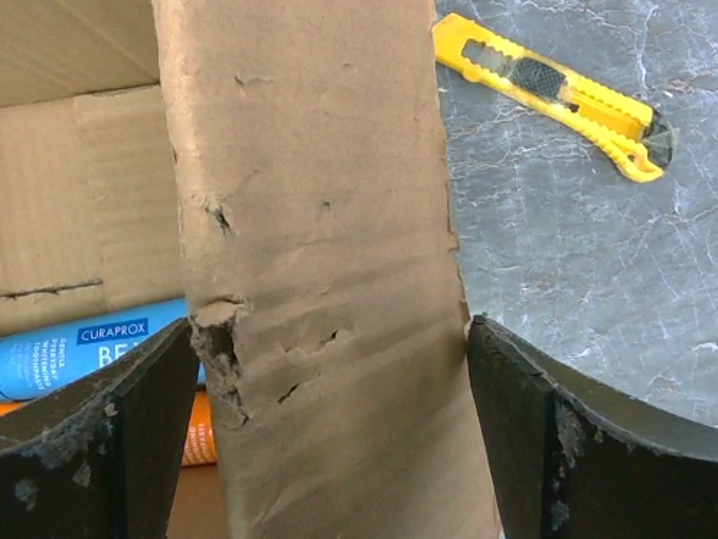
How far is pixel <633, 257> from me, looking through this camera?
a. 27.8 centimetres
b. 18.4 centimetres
a. 27.8 centimetres
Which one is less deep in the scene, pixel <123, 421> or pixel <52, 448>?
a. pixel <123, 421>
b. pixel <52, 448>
b. pixel <52, 448>
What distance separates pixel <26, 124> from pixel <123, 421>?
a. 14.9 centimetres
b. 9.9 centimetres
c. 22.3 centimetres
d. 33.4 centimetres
c. 22.3 centimetres
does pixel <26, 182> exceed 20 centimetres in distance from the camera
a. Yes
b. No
a. Yes
